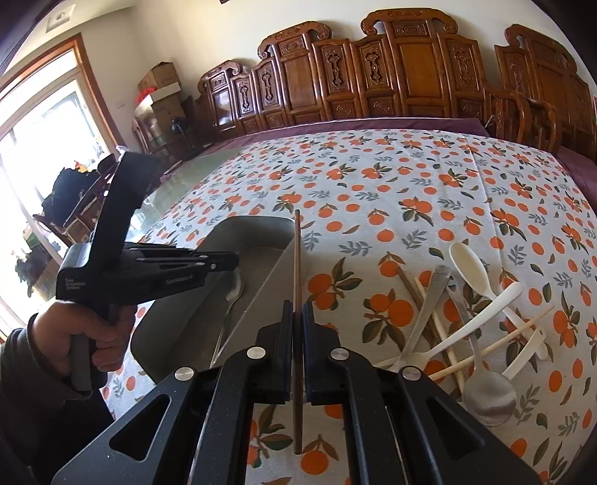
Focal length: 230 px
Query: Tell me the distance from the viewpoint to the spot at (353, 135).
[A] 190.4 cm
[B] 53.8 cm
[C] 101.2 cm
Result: B
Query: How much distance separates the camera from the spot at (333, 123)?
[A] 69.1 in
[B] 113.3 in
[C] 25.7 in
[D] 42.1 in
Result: D
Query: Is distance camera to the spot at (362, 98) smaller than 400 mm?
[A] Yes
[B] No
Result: B
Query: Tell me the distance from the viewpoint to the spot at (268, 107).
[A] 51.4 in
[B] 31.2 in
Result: A
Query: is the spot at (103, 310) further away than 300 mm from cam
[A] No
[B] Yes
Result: A
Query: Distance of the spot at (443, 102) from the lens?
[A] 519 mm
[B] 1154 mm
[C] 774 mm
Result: C
